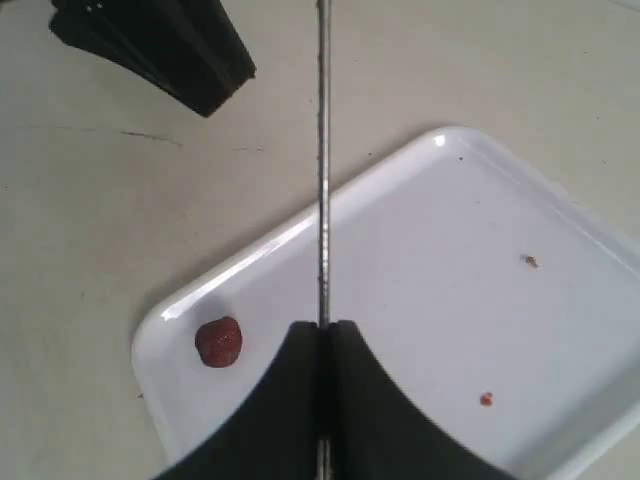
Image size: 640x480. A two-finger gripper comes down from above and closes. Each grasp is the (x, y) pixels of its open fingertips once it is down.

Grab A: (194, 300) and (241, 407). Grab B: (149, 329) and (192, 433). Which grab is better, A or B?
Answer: A

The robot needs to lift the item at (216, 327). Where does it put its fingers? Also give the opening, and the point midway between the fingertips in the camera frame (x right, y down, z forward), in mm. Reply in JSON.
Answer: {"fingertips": [[192, 381], [254, 310]], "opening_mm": 50, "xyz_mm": [-53, 70, 279]}

